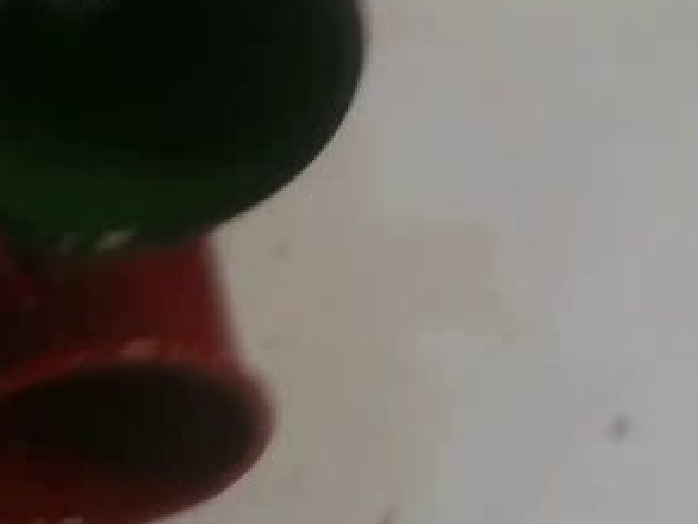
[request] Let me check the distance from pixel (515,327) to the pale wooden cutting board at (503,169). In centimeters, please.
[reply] not in this picture
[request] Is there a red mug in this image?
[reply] yes
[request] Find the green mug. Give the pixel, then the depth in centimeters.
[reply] (139,53), 32.4 cm
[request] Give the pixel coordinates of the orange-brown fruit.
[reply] orange-brown fruit not found
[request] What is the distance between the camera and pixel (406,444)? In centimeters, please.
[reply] 50.6
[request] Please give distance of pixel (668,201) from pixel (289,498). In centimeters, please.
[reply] 20.6
